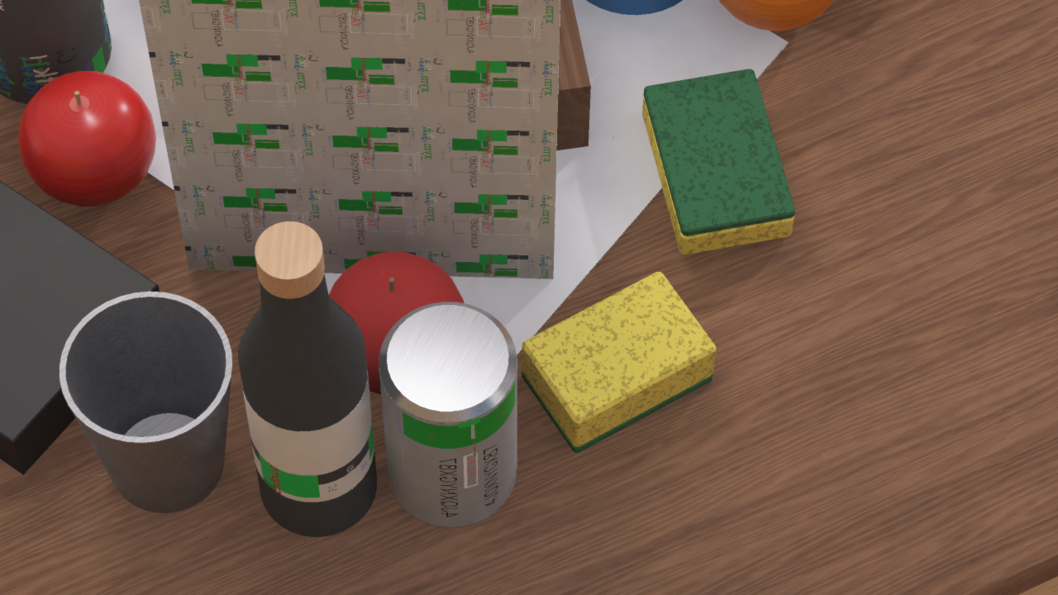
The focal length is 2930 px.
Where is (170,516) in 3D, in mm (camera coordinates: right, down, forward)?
(-182, 111, 1486)

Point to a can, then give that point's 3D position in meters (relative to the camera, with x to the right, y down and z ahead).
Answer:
[450, 413], at (-0.037, 0.055, 1.379)

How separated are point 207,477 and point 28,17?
266 mm

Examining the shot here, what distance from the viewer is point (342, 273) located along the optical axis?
1555 millimetres

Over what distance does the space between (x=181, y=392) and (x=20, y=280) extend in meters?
0.104

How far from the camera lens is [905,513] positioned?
148.9 cm

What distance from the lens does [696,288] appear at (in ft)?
5.101

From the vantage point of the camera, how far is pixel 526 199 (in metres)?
1.487

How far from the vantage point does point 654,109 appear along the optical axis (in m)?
1.579

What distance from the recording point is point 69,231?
1527 millimetres

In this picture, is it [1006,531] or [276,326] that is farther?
[1006,531]

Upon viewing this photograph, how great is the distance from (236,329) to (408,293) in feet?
0.385

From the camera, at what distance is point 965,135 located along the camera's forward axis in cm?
160.5

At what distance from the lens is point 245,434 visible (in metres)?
1.510

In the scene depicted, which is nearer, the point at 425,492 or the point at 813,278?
the point at 425,492

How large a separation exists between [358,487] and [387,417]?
56 mm

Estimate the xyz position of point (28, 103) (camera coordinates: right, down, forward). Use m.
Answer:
(-0.265, -0.103, 1.551)

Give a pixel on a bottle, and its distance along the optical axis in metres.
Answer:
[306,391], 1.354 metres

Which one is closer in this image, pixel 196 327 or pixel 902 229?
pixel 196 327
